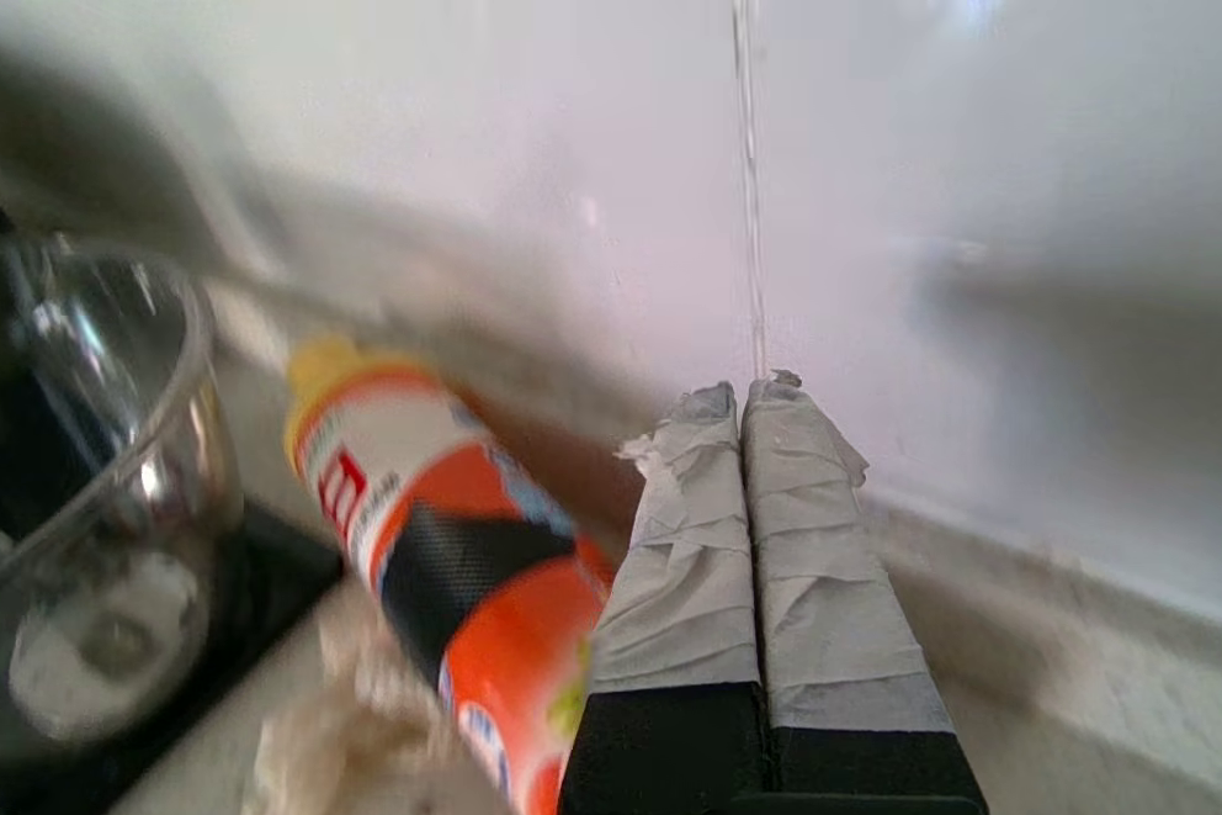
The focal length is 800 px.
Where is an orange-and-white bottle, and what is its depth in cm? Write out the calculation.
Position in the image: (441, 555)
Edges: (390, 625), (560, 506)
Span in pixels = √((560 - 390)² + (625 - 506)²) = 208 px
Real span ≈ 5.1 cm
Distance from the camera = focal length · real span / span in pixels = 800 · 5.1 / 208 = 19.6 cm
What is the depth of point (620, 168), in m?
0.186
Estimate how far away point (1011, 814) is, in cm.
18.8
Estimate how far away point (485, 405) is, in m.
0.266
